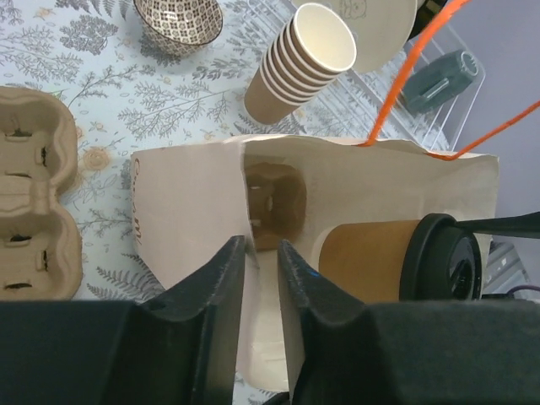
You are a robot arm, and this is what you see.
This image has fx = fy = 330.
Prompt: Copying the photo's arrangement of the brown cardboard cup carrier near column 40, row 238 and the black lid near column 441, row 269 onto a shelf, which side would the brown cardboard cup carrier near column 40, row 238 occupy, left or right? Answer in JSON.
Response: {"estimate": "left"}

Prompt: Which vertical edge of the frame is the closest one to the brown cardboard cup carrier near column 40, row 238, right or left? Answer in JSON.
Response: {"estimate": "left"}

Prompt: If the arm drove the camera straight at either of the brown cardboard cup carrier near column 40, row 238 or the black lid near column 441, row 269 at the same speed, which would leave less time to stop before impact? Answer in JSON.
Response: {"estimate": "the black lid"}

